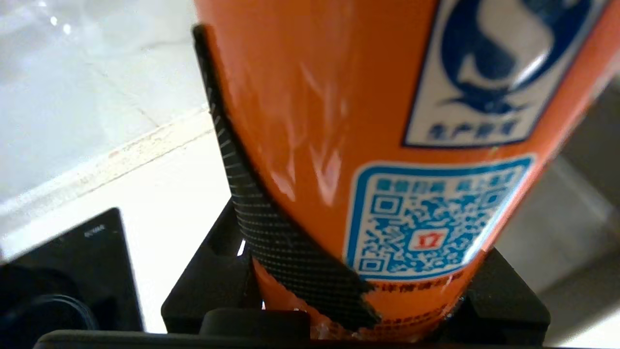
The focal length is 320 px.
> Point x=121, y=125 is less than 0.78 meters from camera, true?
Yes.
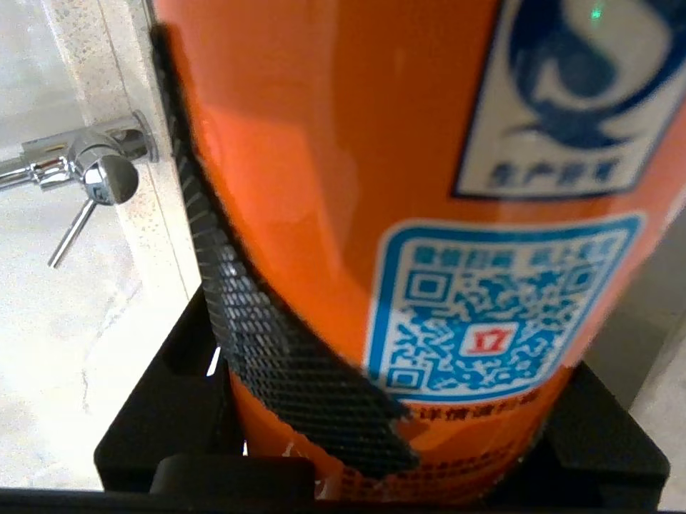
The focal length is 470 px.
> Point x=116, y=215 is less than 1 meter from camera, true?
Yes.
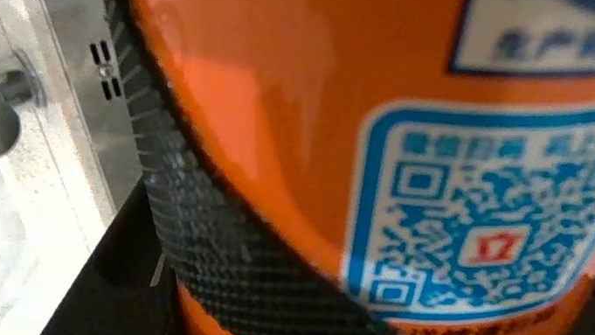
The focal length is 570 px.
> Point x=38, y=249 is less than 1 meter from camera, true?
Yes.
